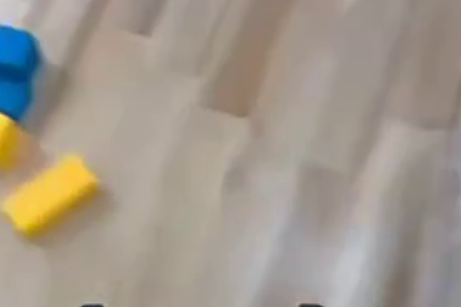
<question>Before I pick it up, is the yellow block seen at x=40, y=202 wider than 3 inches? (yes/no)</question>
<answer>no</answer>
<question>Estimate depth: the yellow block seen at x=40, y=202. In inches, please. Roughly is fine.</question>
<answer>15</answer>
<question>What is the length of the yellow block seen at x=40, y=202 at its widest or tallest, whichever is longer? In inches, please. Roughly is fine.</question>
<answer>2</answer>
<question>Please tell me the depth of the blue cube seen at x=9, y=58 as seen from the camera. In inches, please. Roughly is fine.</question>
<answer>15</answer>
